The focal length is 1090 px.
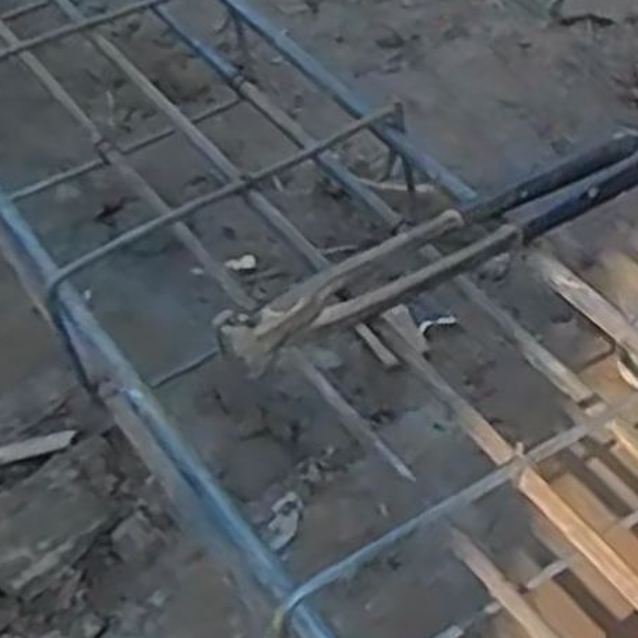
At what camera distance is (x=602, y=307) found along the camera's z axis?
45.7cm

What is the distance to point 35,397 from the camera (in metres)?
0.83

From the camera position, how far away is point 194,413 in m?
0.80

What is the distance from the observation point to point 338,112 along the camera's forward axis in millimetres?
1049

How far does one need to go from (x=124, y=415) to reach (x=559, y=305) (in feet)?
1.38

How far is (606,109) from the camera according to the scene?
3.344 ft

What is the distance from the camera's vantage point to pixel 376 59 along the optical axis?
108.7cm

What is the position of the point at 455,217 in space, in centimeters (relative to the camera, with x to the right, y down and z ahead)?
(6.2, -4.6, 48.4)

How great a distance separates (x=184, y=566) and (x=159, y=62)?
0.55 meters

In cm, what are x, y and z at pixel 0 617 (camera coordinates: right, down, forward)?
(-19.6, 18.5, 72.9)

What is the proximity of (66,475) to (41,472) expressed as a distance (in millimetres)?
24

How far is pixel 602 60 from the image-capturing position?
105.2 centimetres

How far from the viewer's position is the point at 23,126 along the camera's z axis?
1070 millimetres

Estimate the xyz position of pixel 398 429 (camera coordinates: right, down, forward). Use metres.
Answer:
(0.058, 0.078, 0.780)

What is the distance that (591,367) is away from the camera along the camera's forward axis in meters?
0.80
